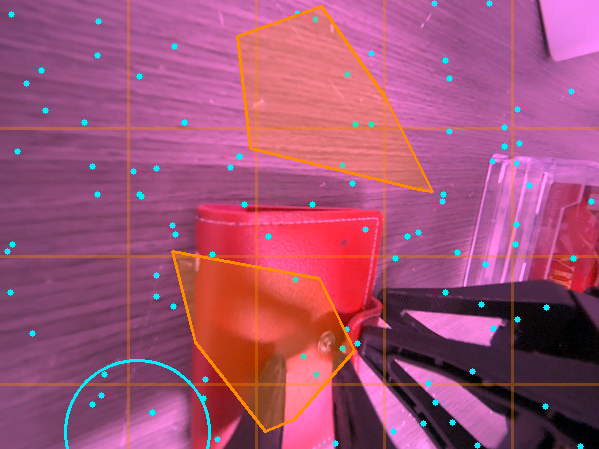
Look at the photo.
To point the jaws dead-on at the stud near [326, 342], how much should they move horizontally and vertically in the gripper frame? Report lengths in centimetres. right by 1.0 centimeters and up by 0.4 centimeters
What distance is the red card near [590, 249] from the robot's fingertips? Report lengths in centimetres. around 21.3 centimeters
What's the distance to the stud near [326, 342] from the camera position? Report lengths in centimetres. around 10.2 centimeters
